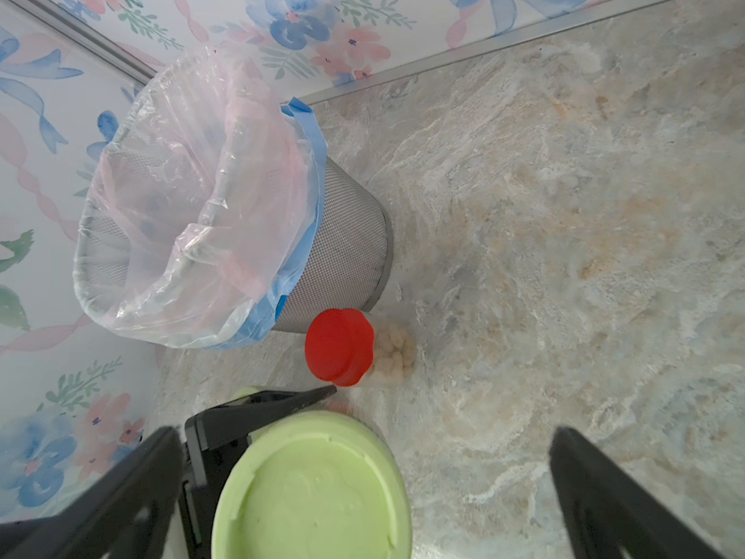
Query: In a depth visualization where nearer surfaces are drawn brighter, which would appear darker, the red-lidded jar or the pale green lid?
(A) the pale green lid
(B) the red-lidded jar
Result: B
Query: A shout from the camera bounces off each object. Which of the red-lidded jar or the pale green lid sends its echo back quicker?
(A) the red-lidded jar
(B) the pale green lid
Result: B
